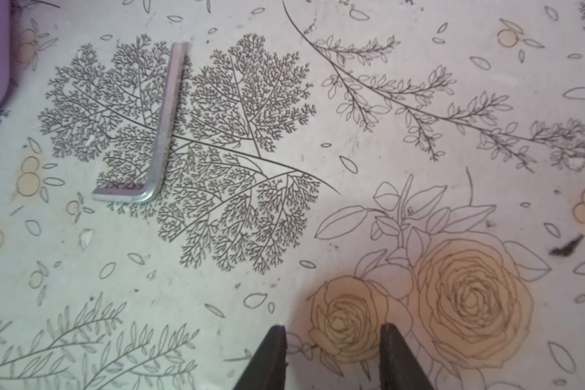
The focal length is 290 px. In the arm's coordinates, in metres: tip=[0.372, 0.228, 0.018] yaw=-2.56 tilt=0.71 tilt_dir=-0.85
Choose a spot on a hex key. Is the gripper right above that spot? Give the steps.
Hex key: pixel (141, 195)
Where the gripper would land: (330, 338)
Error right in the picture ≈ -0.072 m
Error up in the picture ≈ 0.046 m
Picture right, in the arm's axes = (cos(yaw), sin(yaw)) = (cos(-2.56), sin(-2.56)) = (-0.836, -0.549)
Picture up, in the arm's axes = (-sin(yaw), cos(yaw)) = (0.549, -0.836)
Move = error right · picture right + error up · picture up = -0.072 · (-0.836, -0.549) + 0.046 · (0.549, -0.836) = (0.085, 0.001) m
New position = tip + move = (0.372, 0.228) + (0.085, 0.001) = (0.457, 0.229) m
Distance to move = √(0.085² + 0.001²) = 0.085 m
Lined up (within 0.02 m)? 0.085 ≥ 0.02, so no
